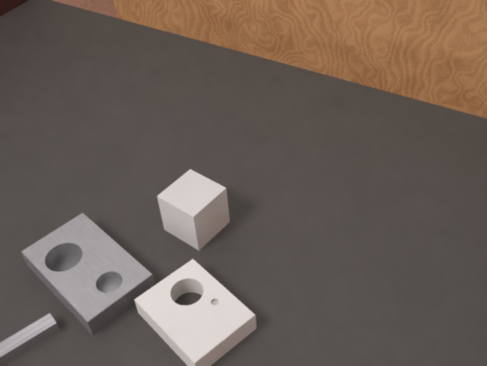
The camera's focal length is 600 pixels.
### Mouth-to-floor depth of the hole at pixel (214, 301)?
0.4 cm

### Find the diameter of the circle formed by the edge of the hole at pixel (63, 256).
3.6 cm

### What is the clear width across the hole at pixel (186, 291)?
3.0 cm

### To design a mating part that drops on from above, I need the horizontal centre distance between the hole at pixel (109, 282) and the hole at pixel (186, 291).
7.3 cm

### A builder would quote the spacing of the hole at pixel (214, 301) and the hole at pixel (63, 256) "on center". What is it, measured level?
15.8 cm

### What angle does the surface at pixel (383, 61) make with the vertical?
0°

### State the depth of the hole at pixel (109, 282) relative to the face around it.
0.9 cm

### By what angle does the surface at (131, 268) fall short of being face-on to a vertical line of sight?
0°

